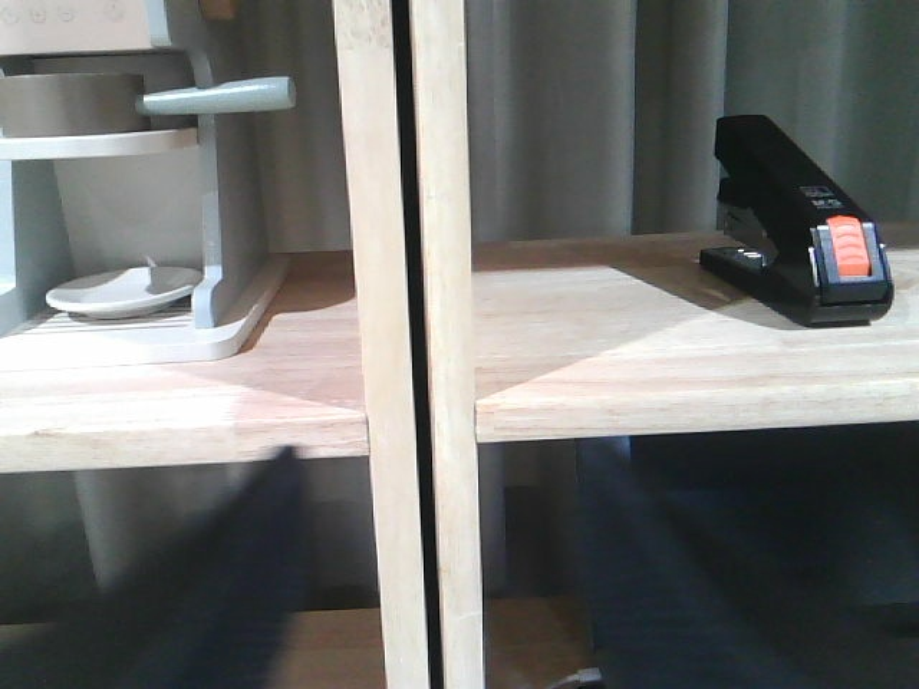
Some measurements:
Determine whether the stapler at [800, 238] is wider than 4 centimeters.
yes
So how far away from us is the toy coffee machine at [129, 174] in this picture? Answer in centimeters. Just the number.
42
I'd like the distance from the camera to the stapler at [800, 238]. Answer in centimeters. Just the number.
34
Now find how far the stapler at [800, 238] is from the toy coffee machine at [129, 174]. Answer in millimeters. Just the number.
370
